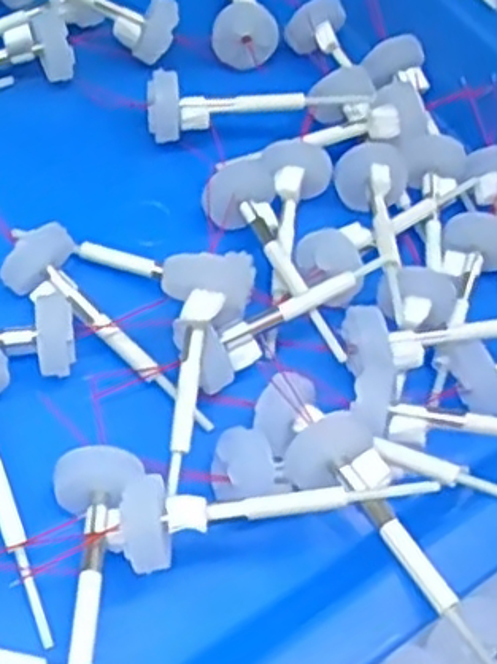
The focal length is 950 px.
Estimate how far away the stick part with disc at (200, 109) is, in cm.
28.8
